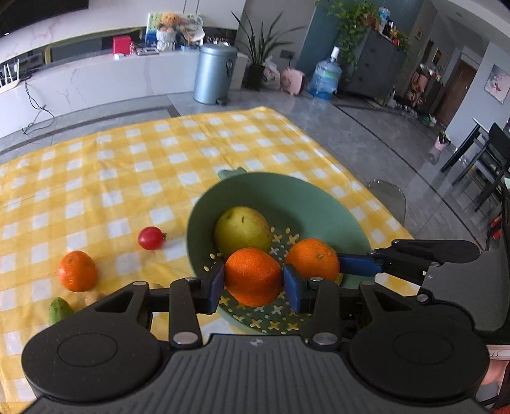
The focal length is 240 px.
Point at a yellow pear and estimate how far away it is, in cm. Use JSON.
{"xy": [242, 231], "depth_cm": 24.6}
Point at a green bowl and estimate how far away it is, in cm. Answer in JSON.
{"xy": [305, 201], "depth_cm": 30.1}
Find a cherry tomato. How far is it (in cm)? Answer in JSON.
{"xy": [150, 238], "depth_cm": 25.5}
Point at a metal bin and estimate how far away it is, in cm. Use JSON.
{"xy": [213, 73], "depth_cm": 130.3}
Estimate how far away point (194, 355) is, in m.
0.052
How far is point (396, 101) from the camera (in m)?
3.244
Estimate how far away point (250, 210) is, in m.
0.261
